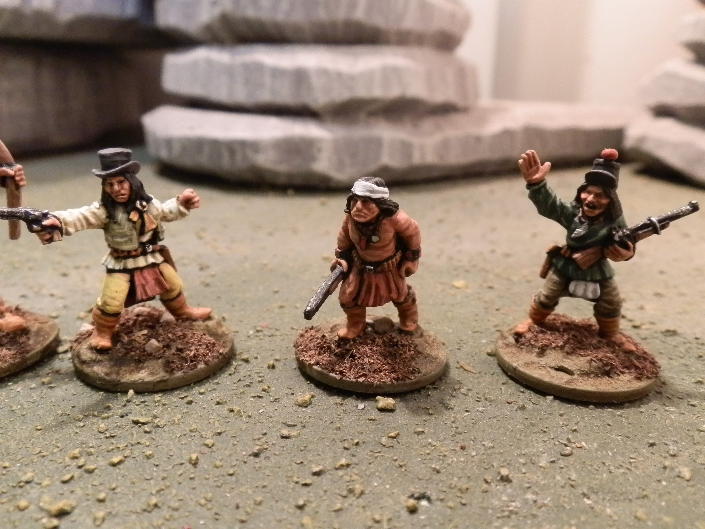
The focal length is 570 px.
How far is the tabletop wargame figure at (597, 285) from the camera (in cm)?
8.9
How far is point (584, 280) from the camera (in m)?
0.076
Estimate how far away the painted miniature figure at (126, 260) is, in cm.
9.0
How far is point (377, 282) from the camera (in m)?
0.079
